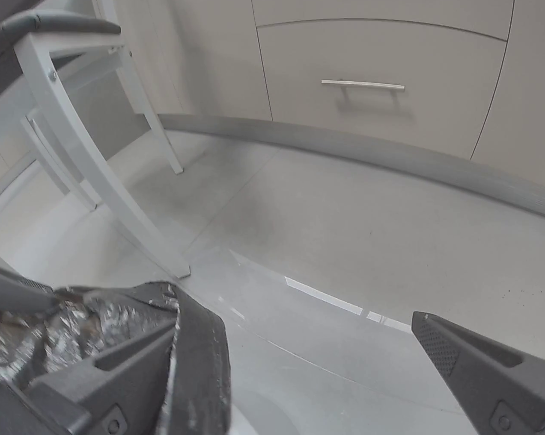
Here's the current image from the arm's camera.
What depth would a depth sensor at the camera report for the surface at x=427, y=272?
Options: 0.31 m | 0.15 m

0.31 m

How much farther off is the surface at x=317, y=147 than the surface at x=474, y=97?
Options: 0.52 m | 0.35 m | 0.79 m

0.35 m

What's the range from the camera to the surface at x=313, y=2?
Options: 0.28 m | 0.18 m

0.28 m

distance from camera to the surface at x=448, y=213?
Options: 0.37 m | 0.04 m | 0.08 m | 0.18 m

0.37 m

